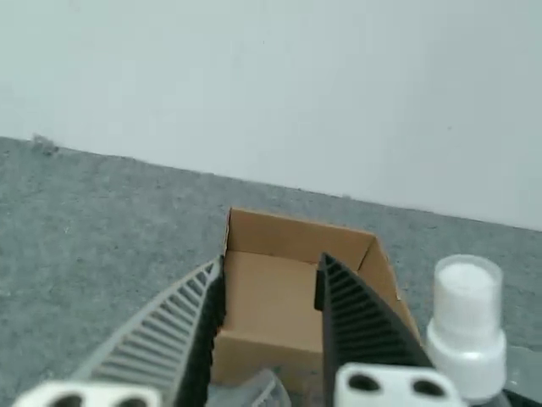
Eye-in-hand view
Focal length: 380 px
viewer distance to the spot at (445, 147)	23.2 inches
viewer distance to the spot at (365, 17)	19.2 inches
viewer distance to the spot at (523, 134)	22.5 inches
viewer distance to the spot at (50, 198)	20.6 inches
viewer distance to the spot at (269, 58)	20.6 inches
